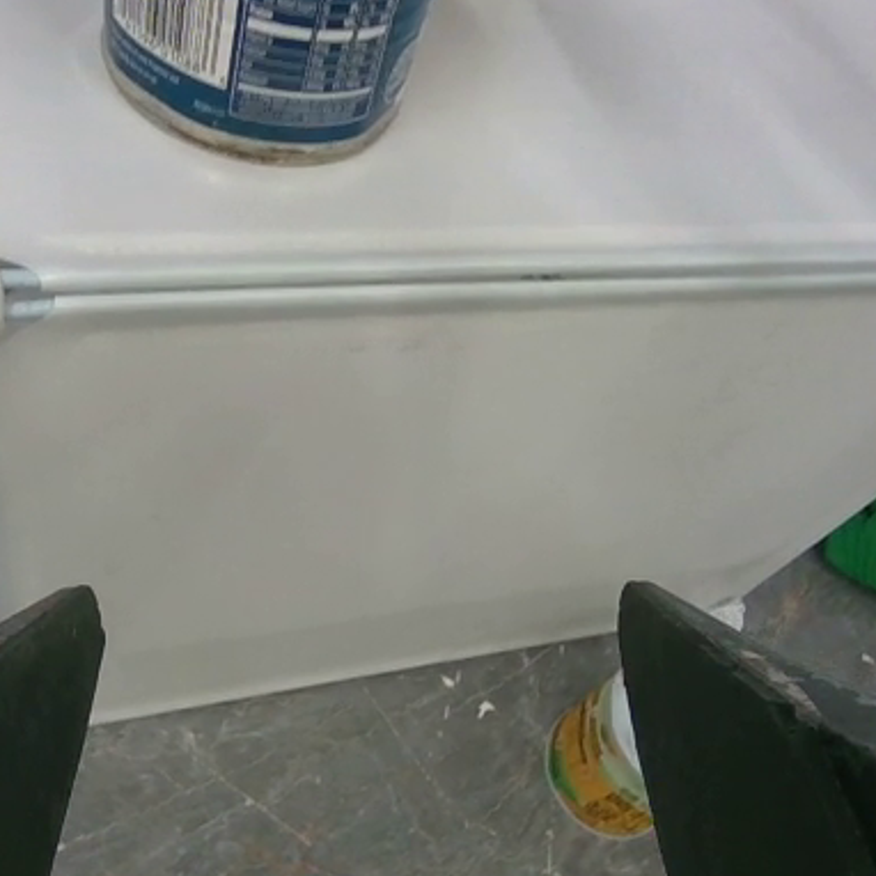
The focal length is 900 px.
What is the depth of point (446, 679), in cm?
49.7
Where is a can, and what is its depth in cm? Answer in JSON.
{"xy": [260, 47], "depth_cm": 20.6}
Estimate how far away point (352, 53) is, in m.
0.21
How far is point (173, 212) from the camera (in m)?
0.21
